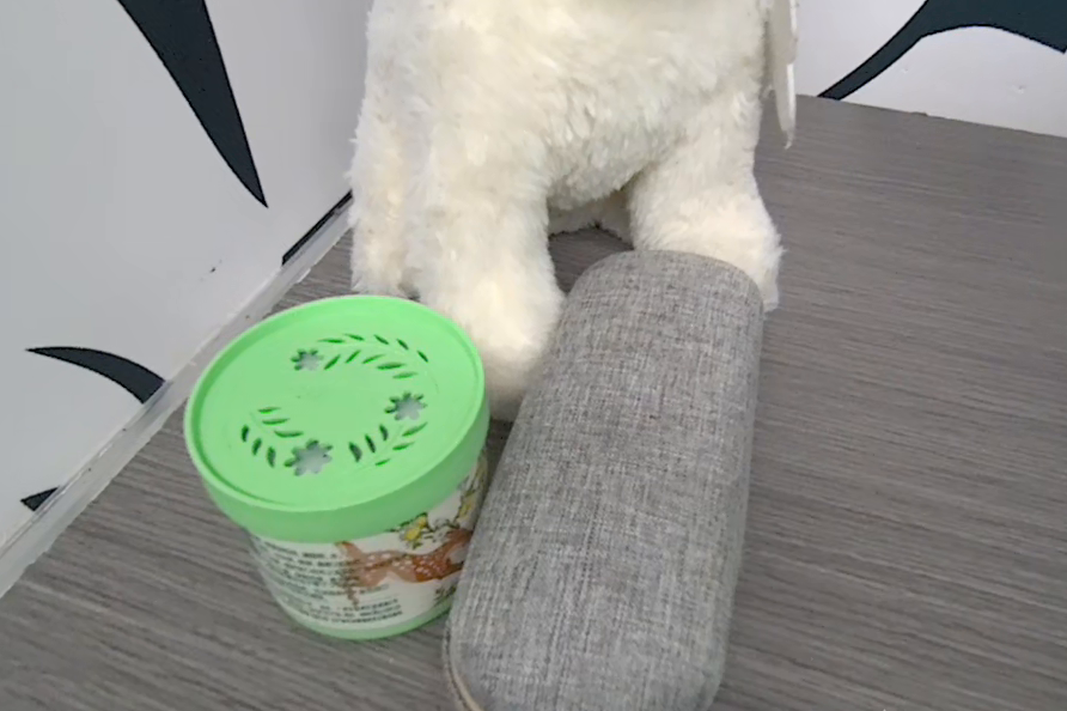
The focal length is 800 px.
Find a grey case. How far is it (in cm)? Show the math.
Pixel: (604, 516)
Endpoints: (494, 473), (744, 545)
Apparent size = √((744 − 494)² + (545 − 473)²) = 260 px
Actual size ≈ 5.9 cm
Distance from the camera = focal length × actual size ÷ apparent size = 800 × 5.9 ÷ 260 = 18.2 cm
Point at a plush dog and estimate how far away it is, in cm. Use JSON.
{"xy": [566, 30], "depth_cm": 19.8}
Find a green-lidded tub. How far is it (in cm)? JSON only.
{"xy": [340, 414], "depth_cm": 17.3}
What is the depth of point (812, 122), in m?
0.384
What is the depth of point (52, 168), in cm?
28.7
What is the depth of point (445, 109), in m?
0.205
